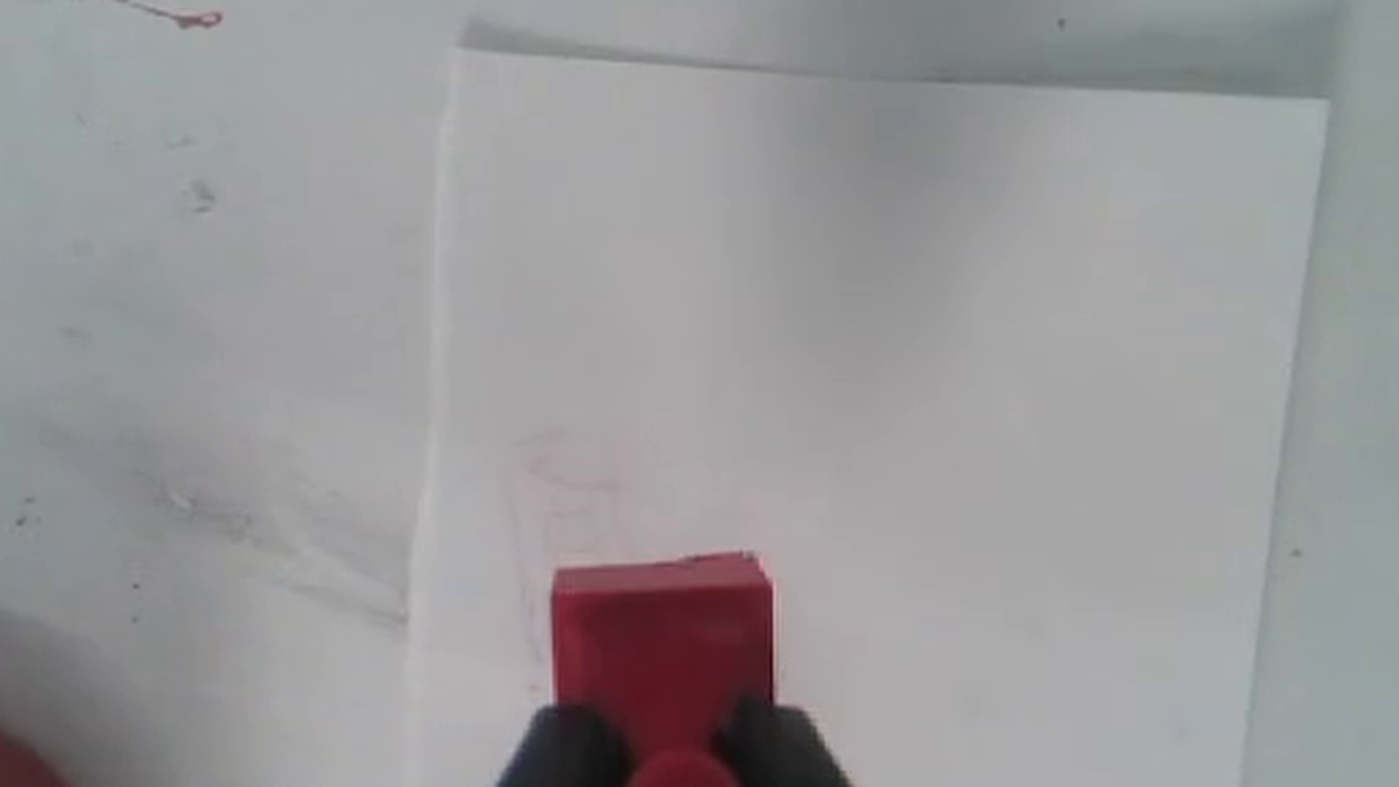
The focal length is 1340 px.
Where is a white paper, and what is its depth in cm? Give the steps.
Pixel: (983, 401)
Edge pixels: (425, 485), (1259, 592)
Apparent size = √((1259 − 425)² + (592 − 485)²) = 841 px
Real size ≈ 10.7 cm
Depth = focal length × real size / apparent size = 1340 × 10.7 / 841 = 17.0 cm
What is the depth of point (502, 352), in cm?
17.1
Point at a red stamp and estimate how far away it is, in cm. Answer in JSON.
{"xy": [662, 641], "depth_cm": 11.6}
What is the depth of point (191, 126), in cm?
17.0
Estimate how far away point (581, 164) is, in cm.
17.0
